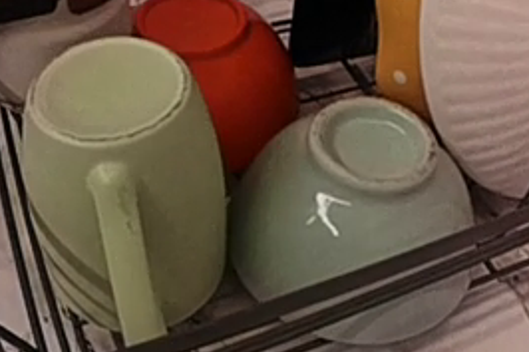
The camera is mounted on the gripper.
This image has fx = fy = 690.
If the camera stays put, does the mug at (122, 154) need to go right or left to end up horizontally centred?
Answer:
right
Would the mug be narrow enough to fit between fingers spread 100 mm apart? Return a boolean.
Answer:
true
